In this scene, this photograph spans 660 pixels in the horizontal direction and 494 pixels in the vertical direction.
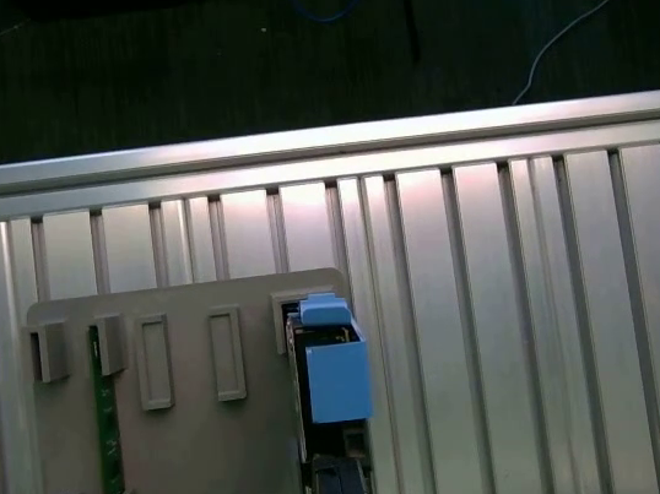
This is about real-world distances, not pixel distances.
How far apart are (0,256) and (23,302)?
0.034 meters

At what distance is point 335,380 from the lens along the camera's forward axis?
0.531 ft

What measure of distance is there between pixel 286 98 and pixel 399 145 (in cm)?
87.7

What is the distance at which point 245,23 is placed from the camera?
3.819ft

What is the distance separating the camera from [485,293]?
332 mm

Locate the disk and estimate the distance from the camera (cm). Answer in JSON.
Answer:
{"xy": [339, 375], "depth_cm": 16.2}

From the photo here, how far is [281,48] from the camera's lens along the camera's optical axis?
1167mm

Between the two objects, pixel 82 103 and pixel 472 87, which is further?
pixel 472 87

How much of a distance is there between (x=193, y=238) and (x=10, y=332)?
0.134 m

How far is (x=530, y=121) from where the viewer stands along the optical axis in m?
0.343

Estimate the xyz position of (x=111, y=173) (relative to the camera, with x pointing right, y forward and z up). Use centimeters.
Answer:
(-14.6, 31.7, 4.9)

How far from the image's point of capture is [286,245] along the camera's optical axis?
323mm

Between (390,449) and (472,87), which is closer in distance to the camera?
(390,449)

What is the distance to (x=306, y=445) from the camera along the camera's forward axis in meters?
0.164

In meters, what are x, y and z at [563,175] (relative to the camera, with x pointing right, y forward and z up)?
(0.164, 0.351, 0.050)

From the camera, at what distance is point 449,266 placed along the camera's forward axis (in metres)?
0.332

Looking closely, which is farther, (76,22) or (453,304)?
(76,22)

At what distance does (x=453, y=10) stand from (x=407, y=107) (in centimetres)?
27.2
